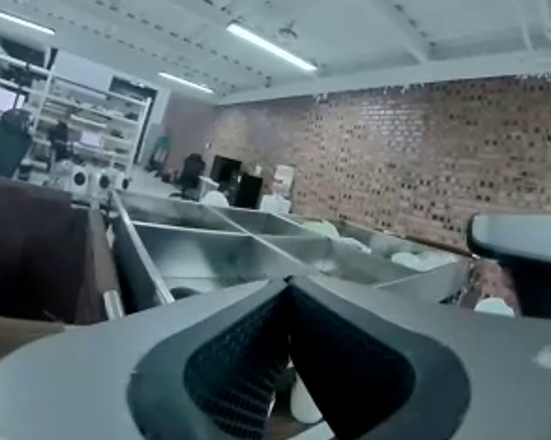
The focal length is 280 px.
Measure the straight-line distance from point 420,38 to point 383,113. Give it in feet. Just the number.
3.0

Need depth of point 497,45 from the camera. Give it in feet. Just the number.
6.2

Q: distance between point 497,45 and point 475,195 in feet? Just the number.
4.7

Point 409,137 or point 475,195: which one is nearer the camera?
point 475,195

